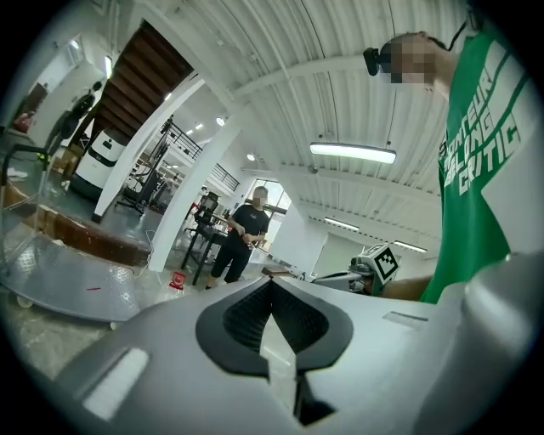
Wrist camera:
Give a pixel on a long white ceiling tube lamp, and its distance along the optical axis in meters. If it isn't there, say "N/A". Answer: (352, 153), 1.5 m
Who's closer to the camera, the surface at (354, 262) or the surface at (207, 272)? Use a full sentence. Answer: Looking at the surface at (354, 262) and the surface at (207, 272), what sits nearer the lens is the surface at (354, 262).
